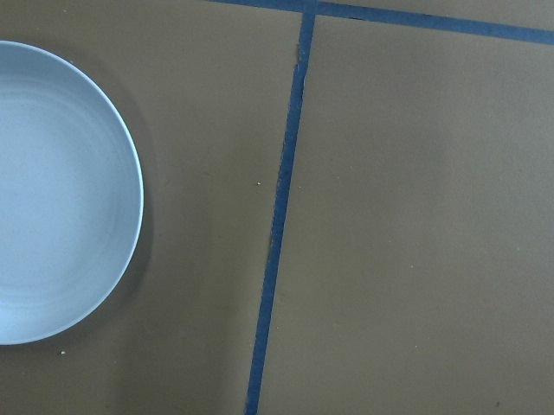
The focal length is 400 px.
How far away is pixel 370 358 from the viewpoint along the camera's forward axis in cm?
32.1

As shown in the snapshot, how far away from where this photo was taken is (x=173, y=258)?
0.323 m

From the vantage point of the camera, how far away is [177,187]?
320 millimetres

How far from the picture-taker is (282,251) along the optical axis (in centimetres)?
31.9

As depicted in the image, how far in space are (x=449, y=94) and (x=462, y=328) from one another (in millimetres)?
184

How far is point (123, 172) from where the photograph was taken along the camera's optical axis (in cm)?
30.7

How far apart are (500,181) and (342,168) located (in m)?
0.123

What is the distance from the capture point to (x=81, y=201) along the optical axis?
31.7cm

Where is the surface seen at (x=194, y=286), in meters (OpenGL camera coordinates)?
(-0.068, -0.065, -0.323)

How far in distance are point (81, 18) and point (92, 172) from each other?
0.401 ft

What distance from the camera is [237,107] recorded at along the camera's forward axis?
31.4 cm

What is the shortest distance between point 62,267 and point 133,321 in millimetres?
70

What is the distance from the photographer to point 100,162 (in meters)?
0.313

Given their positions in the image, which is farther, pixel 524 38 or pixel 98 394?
pixel 98 394

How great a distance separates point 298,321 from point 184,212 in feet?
0.414

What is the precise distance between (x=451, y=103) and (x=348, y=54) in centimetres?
8.8

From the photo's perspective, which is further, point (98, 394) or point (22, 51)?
point (98, 394)

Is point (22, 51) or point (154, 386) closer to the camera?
point (22, 51)

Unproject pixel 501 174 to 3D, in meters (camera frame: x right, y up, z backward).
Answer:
(0.173, 0.025, -0.310)

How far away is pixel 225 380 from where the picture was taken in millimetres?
326

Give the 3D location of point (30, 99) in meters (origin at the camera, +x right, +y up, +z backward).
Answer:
(-0.194, 0.083, -0.312)
